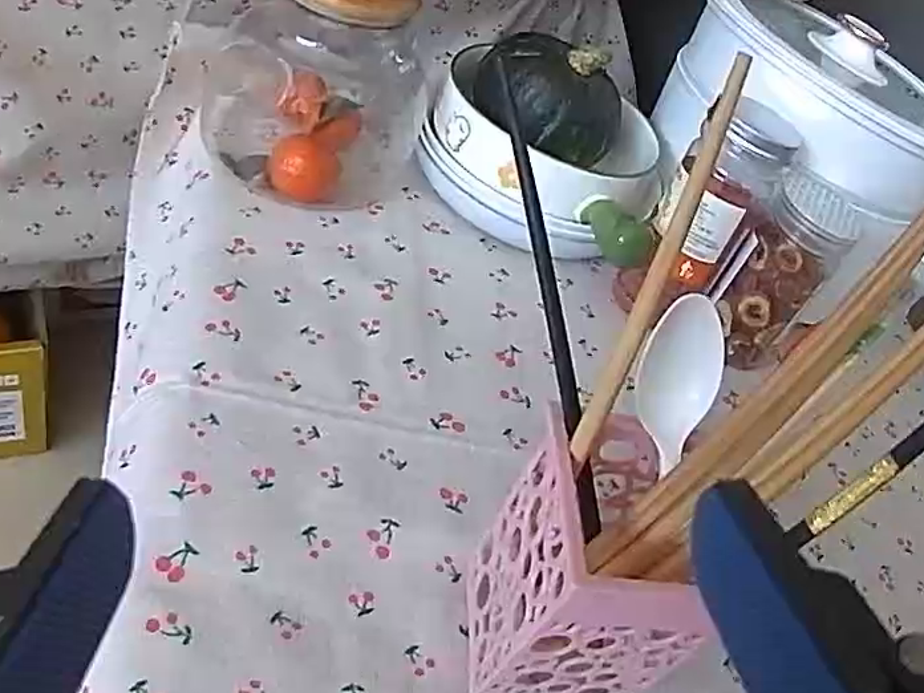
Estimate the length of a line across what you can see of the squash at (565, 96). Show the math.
Physical span ≈ 9.7 cm
Opposite edges: (486, 54), (620, 126)
Apparent span = √((620 − 486)² + (126 − 54)²) = 152 px
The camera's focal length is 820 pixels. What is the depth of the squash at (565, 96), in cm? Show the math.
Depth = focal length × physical span ÷ apparent span = 820 × 9.7 ÷ 152 = 52.3 cm
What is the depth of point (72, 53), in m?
0.526
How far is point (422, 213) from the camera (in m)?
0.511
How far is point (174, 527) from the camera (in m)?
0.298
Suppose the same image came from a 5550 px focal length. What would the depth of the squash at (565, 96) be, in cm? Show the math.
Depth = focal length × physical span ÷ apparent span = 5550 × 9.7 ÷ 152 = 354.2 cm
